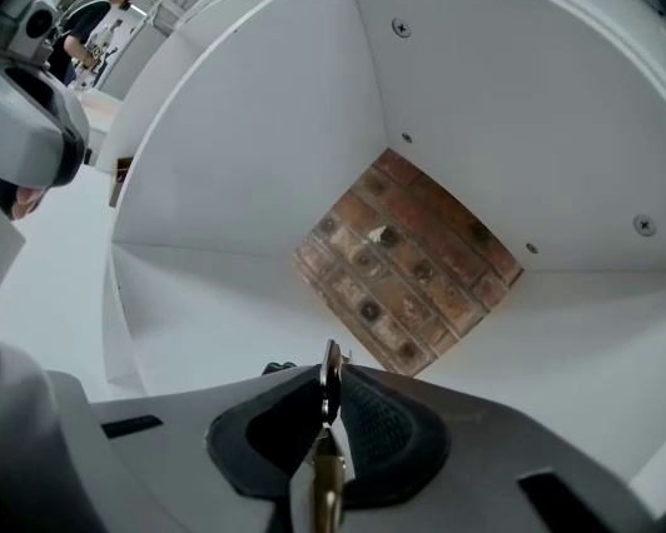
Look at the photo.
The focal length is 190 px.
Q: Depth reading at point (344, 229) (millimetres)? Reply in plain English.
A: The camera is separated from point (344, 229) by 353 millimetres.
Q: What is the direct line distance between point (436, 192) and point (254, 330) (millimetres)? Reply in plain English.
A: Straight-line distance, point (436, 192) to point (254, 330): 342 millimetres.
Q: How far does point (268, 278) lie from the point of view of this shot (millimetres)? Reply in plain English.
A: Point (268, 278) appears at a camera distance of 212 millimetres.
